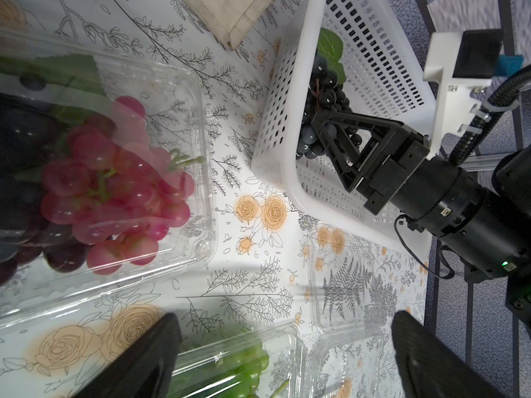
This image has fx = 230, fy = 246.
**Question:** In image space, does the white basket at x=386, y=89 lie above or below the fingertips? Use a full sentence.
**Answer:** In the shot, the white basket at x=386, y=89 is above the fingertips.

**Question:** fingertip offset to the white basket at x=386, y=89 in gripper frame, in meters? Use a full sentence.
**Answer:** The end effector reaches the white basket at x=386, y=89 with its fingertips after moving 0.171 meters to the right, 0.054 meters up and 0.350 meters forward.

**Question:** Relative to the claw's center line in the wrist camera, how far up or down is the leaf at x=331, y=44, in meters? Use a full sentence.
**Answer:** In the gripper's frame, the leaf at x=331, y=44 sits relative to its pointing line, up or down, at 0.107 meters up.

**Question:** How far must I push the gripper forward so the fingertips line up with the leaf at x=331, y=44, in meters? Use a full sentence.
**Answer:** Along the gripper's pointing direction, the leaf at x=331, y=44 lies ahead of the fingertips by 0.242 meters.

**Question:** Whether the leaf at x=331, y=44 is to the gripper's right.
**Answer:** Yes

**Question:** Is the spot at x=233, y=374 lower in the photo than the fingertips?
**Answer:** Yes.

